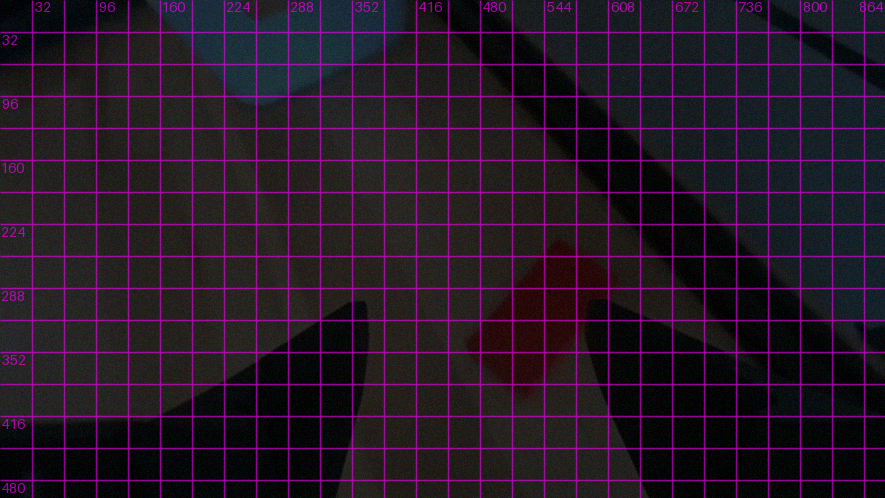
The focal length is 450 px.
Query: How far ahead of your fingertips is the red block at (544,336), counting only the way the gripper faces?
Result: around 0.06m
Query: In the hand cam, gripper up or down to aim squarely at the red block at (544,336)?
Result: down
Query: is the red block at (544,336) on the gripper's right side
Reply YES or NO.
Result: YES
